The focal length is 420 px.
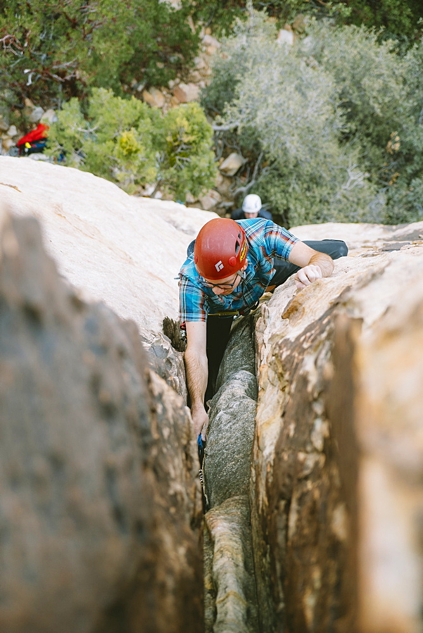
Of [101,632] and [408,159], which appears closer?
[101,632]

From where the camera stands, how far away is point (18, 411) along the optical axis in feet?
3.97

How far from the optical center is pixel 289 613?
5.38 ft

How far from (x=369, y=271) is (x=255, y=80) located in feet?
38.1

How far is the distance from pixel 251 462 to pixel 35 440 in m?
1.59

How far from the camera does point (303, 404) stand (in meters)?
1.88

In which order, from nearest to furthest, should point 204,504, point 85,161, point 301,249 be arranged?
1. point 204,504
2. point 301,249
3. point 85,161

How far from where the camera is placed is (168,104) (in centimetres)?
1465

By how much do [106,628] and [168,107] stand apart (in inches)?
616

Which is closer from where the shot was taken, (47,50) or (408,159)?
(47,50)

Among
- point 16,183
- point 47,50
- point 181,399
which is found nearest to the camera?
point 181,399

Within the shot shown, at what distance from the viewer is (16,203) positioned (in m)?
3.70

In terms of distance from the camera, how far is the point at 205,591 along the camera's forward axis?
215 cm

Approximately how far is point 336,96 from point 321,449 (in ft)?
45.7

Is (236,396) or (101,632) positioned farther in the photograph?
(236,396)

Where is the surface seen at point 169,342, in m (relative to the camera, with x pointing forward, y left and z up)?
(3.68, 0.37, -0.23)

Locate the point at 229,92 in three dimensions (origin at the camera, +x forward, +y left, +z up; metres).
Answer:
(13.84, -0.59, 7.33)

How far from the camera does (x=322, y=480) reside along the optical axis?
5.26 ft

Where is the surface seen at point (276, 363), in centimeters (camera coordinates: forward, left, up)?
(252, -39, -28)

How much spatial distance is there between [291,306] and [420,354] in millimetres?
1694

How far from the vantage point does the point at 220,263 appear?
10.9ft

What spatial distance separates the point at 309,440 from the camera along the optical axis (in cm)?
174

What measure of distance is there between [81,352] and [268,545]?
129 cm
